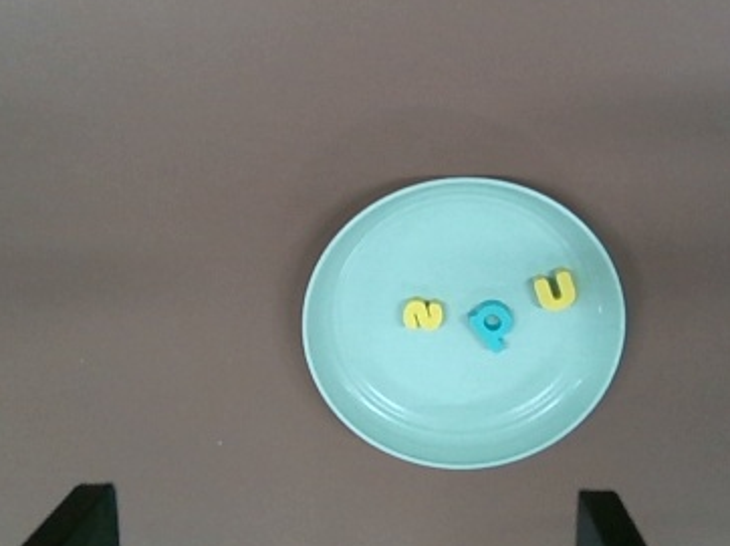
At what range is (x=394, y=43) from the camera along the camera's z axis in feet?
1.46

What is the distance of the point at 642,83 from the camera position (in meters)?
0.44

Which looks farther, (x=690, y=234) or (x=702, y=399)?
(x=702, y=399)

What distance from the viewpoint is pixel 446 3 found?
434 millimetres

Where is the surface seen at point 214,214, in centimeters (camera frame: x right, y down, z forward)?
(-9.3, -3.7, 49.1)

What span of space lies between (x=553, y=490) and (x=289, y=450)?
18.6 centimetres

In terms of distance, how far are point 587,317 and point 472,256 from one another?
8.2 centimetres

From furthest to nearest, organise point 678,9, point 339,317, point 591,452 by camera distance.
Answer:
point 591,452 > point 339,317 > point 678,9

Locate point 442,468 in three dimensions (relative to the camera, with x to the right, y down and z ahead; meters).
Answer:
(0.055, 0.135, 0.550)

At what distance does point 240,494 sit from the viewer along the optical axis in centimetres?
56.9

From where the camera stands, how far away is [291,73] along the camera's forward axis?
45.5 centimetres

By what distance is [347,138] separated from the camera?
18.38 inches

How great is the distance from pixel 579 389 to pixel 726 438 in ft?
0.39

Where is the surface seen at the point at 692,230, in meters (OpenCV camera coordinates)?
(0.204, -0.026, 0.473)

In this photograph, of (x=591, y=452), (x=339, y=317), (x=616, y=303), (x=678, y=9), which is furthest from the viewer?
(x=591, y=452)

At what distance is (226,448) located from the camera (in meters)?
0.56

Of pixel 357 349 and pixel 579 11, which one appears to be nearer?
pixel 579 11

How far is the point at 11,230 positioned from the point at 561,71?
356 millimetres

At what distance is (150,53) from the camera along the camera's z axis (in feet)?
1.50

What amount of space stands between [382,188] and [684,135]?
0.18 metres

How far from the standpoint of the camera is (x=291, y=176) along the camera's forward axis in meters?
0.48

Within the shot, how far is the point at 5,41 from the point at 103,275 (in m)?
0.15

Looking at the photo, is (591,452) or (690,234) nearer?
(690,234)
